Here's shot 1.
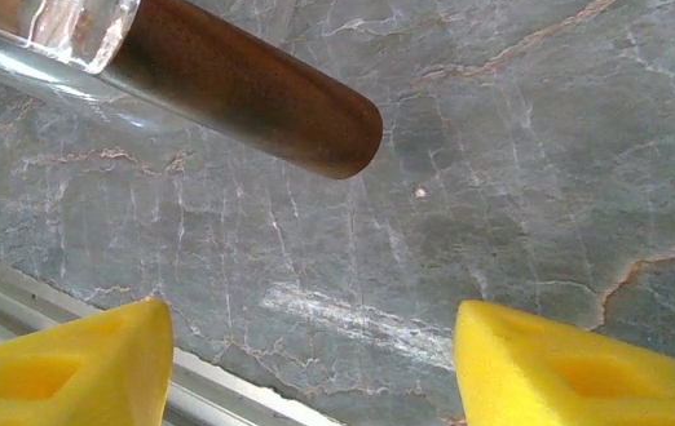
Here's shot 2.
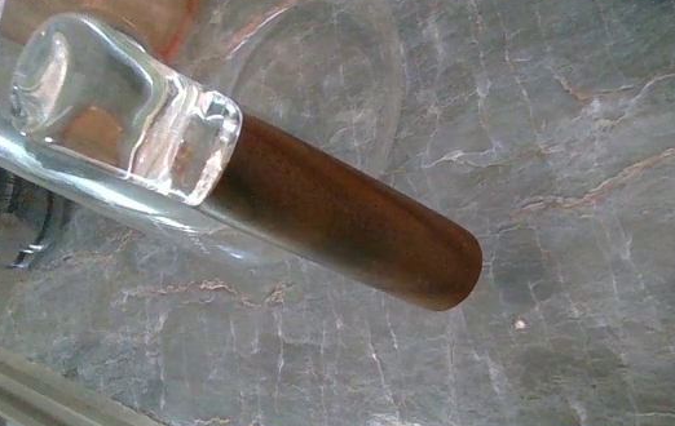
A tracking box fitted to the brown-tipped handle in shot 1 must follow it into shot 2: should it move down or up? down
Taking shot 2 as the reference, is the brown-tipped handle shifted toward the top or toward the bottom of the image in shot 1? toward the top
